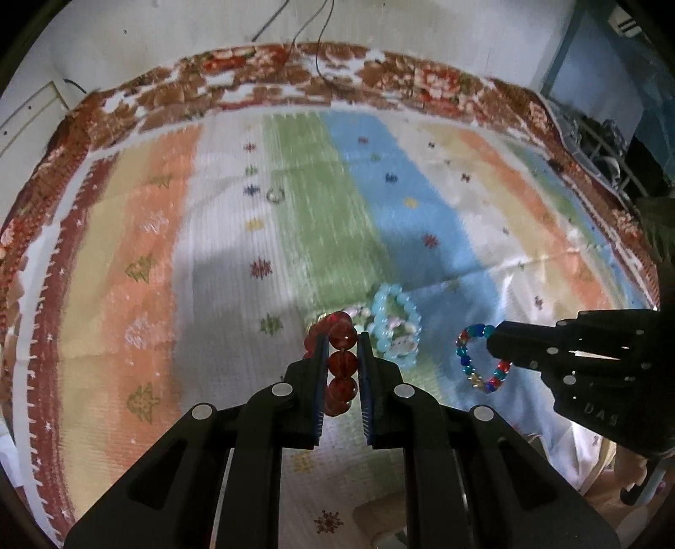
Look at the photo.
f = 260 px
**Question:** How far away does the point at x=399, y=83 sit from the point where this was shot?
**Answer:** ~59.7 centimetres.

**Question:** What is the direct line distance between the point at x=353, y=390 and the point at x=399, y=83?
**Answer:** ~81.5 centimetres.

**Question:** i need the depth for the point at x=353, y=390
**Answer:** ~10.9 centimetres.

